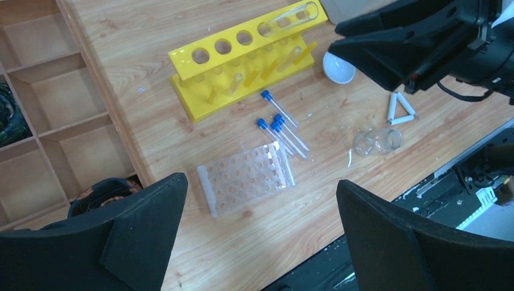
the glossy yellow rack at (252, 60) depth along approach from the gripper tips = 29.7 centimeters
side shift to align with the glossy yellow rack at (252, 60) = left 2.0 centimeters
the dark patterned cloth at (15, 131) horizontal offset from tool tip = left 28.3 centimeters
